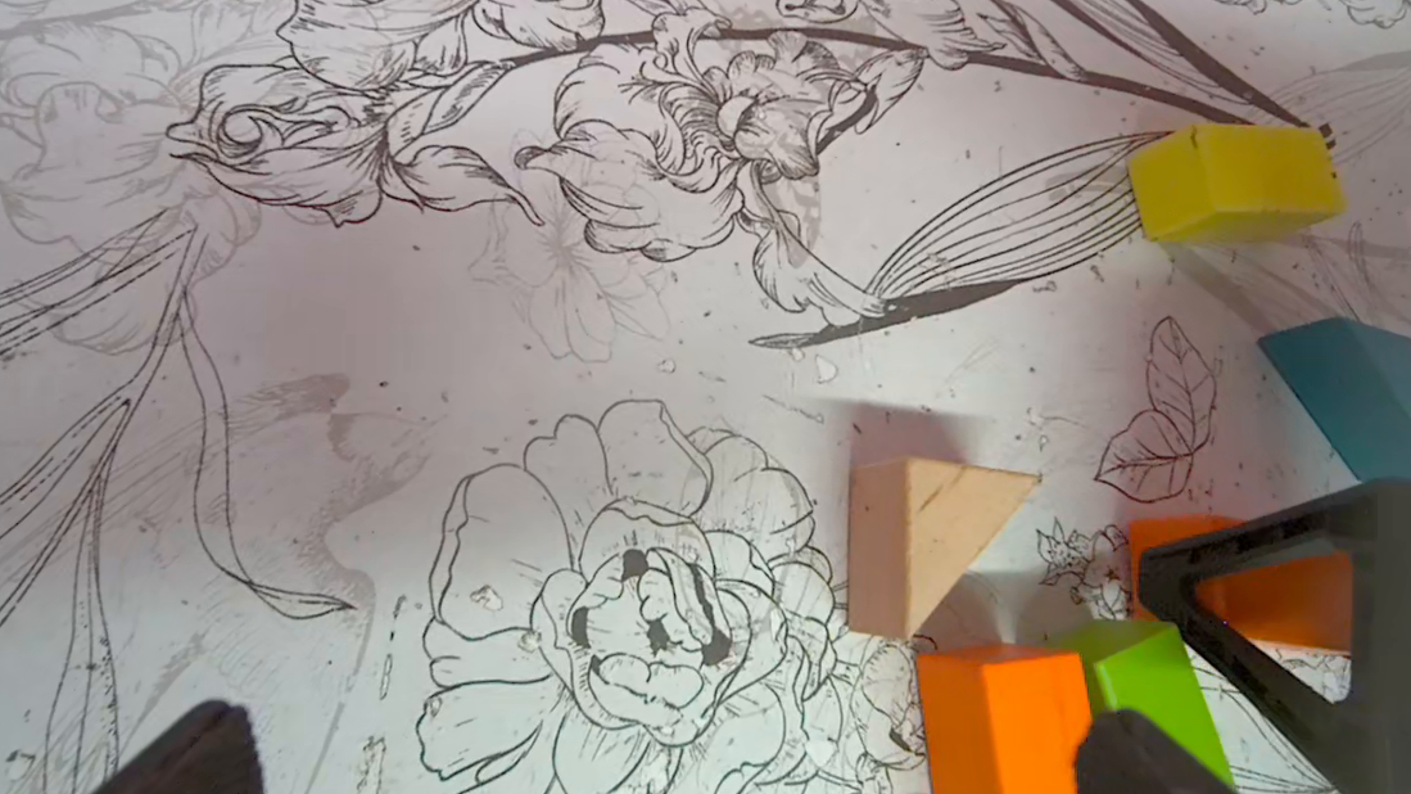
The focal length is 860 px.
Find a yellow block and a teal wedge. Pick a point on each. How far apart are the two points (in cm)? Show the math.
Yellow block: at (1234, 183), depth ≈ 28.4 cm
Teal wedge: at (1365, 398), depth ≈ 28.7 cm
Difference across the image ≈ 8.1 cm
Depth difference = 28.7 − 28.4 = 0.3 cm
Total distance = √(difference across the image² + depth difference²) = √(8.1² + 0.3²) = 8.1 cm
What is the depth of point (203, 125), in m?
0.217
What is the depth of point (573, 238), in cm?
23.9
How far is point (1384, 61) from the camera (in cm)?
37.8
